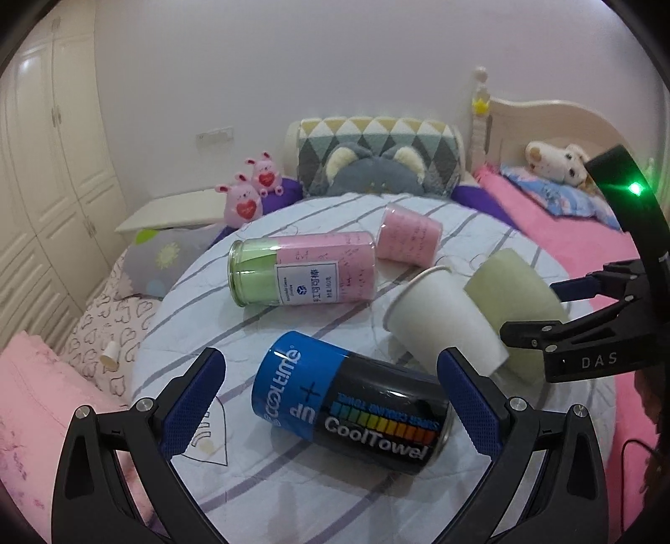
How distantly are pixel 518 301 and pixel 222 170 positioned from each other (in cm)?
145.1

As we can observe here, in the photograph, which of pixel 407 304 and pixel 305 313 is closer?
pixel 407 304

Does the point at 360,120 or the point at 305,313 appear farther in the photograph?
the point at 360,120

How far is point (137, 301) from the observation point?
35.34 inches

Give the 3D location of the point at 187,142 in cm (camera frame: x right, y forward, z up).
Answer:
(-79.9, 116.0, 74.6)

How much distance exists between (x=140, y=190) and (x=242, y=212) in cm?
138.0

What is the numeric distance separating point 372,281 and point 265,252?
98 millimetres

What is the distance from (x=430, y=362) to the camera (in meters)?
0.163

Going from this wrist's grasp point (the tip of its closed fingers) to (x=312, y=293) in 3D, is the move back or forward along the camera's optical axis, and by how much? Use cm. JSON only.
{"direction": "forward", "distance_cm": 9.6}

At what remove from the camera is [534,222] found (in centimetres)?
65.1

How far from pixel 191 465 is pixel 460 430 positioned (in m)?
0.199

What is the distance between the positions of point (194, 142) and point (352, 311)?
142.5 cm

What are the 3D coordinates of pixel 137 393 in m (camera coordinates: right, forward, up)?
(-0.183, 0.176, -0.113)

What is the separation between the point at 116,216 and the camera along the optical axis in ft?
4.492

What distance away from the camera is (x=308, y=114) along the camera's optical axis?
1028 mm

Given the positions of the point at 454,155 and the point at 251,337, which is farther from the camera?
the point at 454,155

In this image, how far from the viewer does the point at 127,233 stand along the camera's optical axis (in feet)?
3.788

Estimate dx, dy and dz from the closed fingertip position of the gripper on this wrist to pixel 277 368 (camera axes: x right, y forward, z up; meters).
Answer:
(-0.029, 0.005, -0.017)

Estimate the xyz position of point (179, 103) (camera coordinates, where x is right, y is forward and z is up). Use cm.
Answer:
(-81.5, 99.7, 93.0)

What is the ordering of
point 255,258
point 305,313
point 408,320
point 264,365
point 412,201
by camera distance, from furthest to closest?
point 412,201 > point 305,313 > point 255,258 > point 408,320 > point 264,365

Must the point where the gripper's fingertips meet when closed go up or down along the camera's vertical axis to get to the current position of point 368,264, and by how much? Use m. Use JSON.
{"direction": "up", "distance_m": 0.044}

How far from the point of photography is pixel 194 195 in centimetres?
129.9

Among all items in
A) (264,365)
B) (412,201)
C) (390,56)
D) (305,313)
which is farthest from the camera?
(390,56)

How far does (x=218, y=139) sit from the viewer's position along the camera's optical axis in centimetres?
114.3

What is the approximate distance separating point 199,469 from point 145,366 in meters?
0.124

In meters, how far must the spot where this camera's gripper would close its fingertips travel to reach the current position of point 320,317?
0.112

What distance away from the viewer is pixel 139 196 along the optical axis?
141.3 centimetres
